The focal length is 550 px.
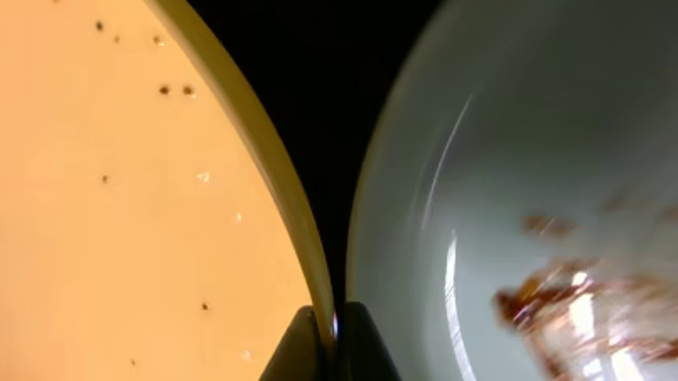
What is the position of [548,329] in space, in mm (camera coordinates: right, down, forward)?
(42, 28, 113)

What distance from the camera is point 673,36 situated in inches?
3.36

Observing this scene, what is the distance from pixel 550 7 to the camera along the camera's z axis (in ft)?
0.29

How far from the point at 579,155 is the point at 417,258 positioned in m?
0.04

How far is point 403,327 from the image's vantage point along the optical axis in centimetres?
12.0

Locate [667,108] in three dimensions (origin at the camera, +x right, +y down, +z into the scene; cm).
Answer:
(5.4, -1.3, 9.0)

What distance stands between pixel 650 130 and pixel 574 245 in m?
0.03

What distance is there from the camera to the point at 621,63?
3.50 inches

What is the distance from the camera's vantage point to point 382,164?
0.357ft

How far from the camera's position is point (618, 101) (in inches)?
3.60

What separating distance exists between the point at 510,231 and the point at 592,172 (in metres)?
0.02

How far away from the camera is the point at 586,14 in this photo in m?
0.09

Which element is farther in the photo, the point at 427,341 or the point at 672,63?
the point at 427,341

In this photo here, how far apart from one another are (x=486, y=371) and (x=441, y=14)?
0.08 m

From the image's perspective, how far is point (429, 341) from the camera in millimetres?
121

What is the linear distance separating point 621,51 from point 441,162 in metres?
0.04

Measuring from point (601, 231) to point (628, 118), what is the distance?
0.02m

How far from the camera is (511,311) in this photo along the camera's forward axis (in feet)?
0.37

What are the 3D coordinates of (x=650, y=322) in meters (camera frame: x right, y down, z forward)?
(0.057, 0.024, 0.104)
